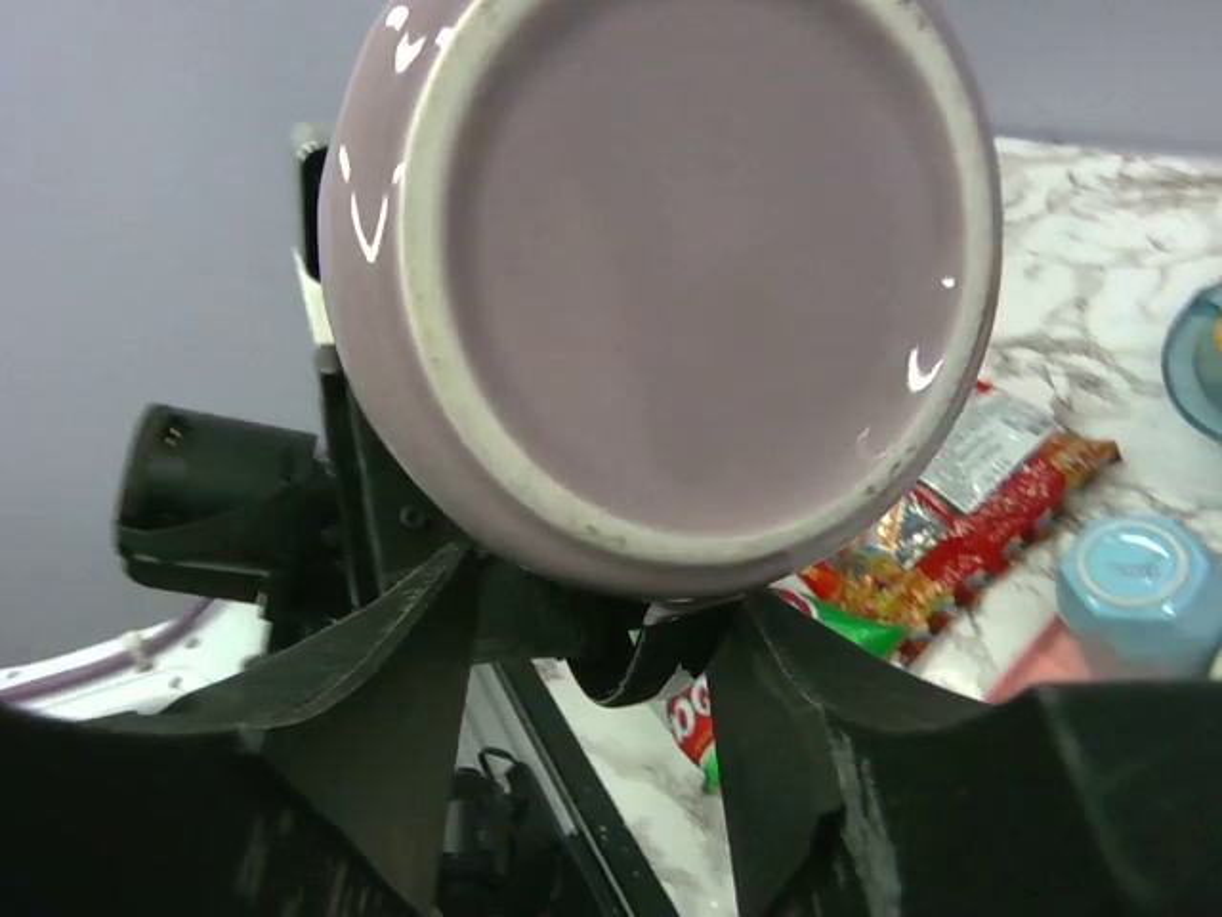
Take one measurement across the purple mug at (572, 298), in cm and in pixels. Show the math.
Actual size: about 9.1 cm
Edge pixels: (325, 298), (995, 298)
Apparent size = 995 - 325 = 670 px
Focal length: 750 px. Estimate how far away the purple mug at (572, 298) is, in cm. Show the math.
Distance from the camera = focal length * actual size / apparent size = 750 * 9.1 / 670 = 10.2 cm
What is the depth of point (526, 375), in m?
0.094
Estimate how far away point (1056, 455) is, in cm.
50.2
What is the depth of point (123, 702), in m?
0.324
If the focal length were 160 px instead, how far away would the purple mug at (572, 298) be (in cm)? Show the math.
Distance from the camera = focal length * actual size / apparent size = 160 * 9.1 / 670 = 2.2 cm
